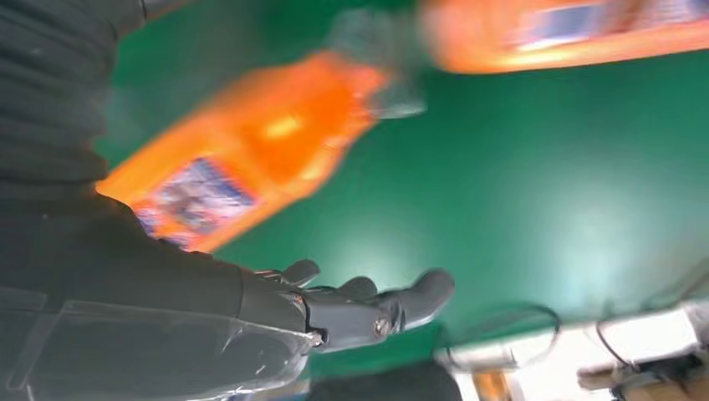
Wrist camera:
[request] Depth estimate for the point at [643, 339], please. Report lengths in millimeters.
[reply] That's 565 mm.
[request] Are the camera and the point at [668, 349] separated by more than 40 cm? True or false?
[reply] true
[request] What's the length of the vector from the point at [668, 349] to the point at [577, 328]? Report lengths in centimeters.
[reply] Roughly 19.4 cm in a straight line.
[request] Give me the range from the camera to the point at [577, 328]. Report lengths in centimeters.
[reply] 53.5 cm.
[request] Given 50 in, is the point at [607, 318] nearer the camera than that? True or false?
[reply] true
